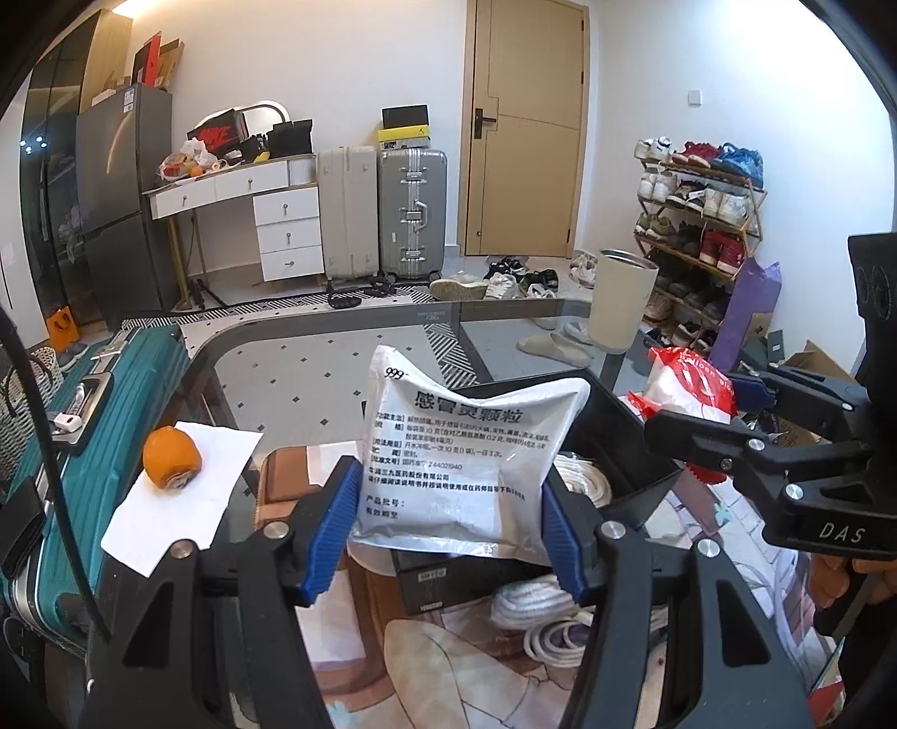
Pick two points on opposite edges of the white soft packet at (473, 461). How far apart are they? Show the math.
Actual size ~ 5.9 cm
Opposite edges: (363, 443), (547, 473)
Size in pixels = sqrt((547 - 363)**2 + (473 - 443)**2) = 186 px
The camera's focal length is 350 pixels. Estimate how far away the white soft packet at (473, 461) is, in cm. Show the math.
Depth = focal length * actual size / size in pixels = 350 * 5.9 / 186 = 11.1 cm
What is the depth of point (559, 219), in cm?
227.8
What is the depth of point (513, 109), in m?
1.73
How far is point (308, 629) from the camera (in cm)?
14.8
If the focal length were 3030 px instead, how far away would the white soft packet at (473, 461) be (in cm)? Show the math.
Depth = focal length * actual size / size in pixels = 3030 * 5.9 / 186 = 96.1 cm
